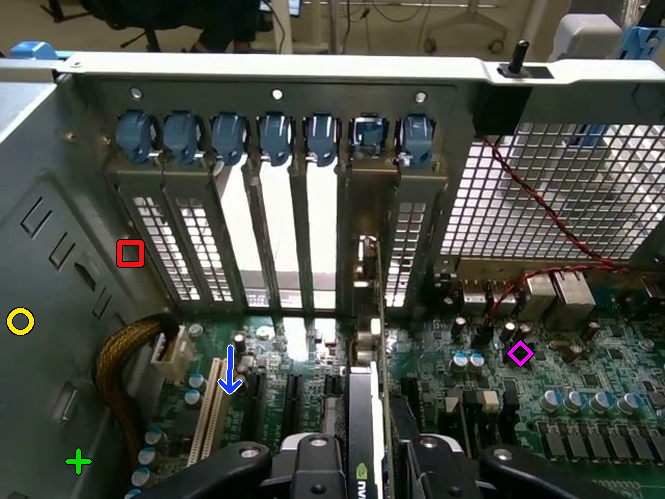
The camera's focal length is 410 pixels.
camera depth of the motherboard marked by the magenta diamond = 23.2 centimeters
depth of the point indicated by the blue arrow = 21.8 centimeters
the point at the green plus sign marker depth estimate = 16.8 centimeters
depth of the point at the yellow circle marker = 13.7 centimeters
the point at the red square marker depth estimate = 20.6 centimeters
